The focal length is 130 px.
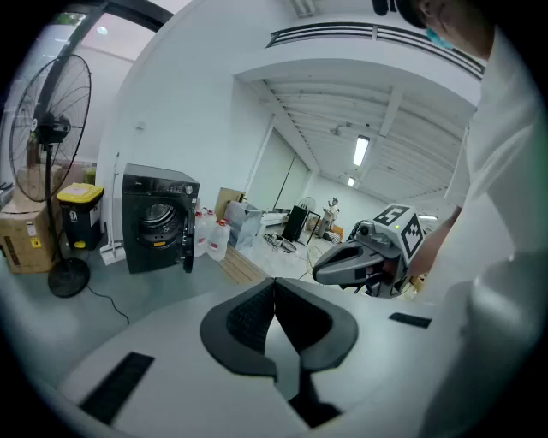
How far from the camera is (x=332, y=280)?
0.554ft

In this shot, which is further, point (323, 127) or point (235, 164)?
point (323, 127)

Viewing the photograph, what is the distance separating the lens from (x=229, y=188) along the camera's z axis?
2204 mm

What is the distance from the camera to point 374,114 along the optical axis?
1.24m

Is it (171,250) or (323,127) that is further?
(323,127)

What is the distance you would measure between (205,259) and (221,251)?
224 millimetres

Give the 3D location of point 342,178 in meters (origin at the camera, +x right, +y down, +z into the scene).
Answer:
(2.845, -1.630, 4.882)

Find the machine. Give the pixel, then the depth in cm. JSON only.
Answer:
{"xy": [157, 221], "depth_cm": 103.4}

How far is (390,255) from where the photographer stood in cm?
14.6

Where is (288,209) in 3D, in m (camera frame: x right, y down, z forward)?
(0.642, -0.347, 5.315)

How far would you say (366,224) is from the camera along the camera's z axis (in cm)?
19.7

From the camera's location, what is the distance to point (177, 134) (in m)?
1.15

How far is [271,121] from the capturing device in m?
2.20

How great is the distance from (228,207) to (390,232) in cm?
230.2

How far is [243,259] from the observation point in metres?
1.92

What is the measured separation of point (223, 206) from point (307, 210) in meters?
2.15

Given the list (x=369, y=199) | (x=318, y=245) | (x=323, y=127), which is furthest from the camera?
(x=369, y=199)

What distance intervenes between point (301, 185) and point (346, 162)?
7.149 feet
